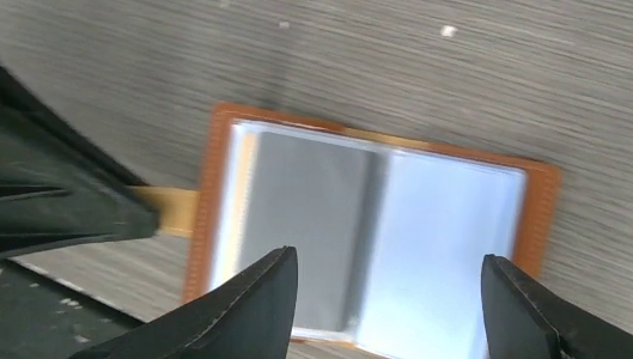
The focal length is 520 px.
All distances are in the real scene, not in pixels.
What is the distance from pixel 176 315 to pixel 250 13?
0.199 meters

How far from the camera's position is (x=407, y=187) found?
22.7 cm

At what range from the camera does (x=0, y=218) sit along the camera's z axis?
0.211 m

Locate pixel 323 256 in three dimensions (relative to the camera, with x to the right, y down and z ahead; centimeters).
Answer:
(0.4, 3.5, 23.2)

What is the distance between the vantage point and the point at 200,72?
0.279 m

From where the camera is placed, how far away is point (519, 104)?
21.8cm

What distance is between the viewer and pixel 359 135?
238 mm

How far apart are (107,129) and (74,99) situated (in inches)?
1.06

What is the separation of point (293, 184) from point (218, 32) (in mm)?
96

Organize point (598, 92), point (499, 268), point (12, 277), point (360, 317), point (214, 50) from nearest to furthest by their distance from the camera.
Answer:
point (499, 268)
point (598, 92)
point (360, 317)
point (214, 50)
point (12, 277)

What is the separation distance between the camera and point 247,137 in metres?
0.230

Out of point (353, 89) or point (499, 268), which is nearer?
point (499, 268)

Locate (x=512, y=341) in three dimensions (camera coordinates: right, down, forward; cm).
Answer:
(4.2, 3.5, 10.5)

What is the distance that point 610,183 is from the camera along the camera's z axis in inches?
8.03

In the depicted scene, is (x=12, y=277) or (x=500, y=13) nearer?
(x=500, y=13)

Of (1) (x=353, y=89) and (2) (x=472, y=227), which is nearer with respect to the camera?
(2) (x=472, y=227)

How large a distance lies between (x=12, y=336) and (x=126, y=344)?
0.293 meters

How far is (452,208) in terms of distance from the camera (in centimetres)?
21.9

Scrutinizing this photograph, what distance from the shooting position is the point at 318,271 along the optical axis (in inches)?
9.16

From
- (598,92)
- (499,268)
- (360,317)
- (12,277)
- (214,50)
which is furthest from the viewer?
(12,277)

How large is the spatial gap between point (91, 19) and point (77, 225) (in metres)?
0.138

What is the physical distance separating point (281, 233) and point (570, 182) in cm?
12.8

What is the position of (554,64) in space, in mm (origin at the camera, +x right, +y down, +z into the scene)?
(102, -50, 213)
